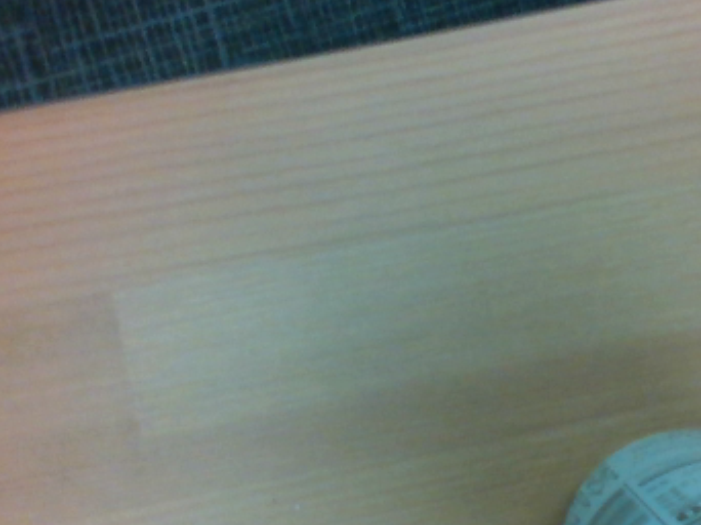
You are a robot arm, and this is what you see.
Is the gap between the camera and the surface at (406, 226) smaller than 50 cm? Yes
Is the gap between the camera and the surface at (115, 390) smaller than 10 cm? No
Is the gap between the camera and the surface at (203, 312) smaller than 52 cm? Yes
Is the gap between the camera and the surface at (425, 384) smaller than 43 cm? Yes
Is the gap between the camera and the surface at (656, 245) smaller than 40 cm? Yes
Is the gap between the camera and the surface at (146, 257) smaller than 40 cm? Yes
